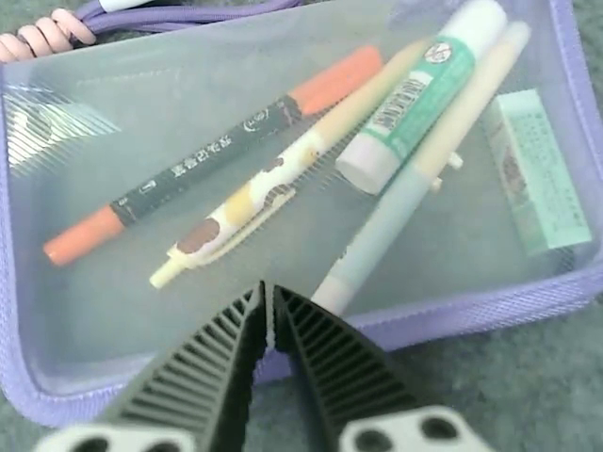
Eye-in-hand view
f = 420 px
Prompt: Not the length, the width: how wide is the green eraser (centimetres)?
Response: 2.6

Prompt: Could you tell me how long the green eraser is in the real world (centimetres)?
Response: 6.5

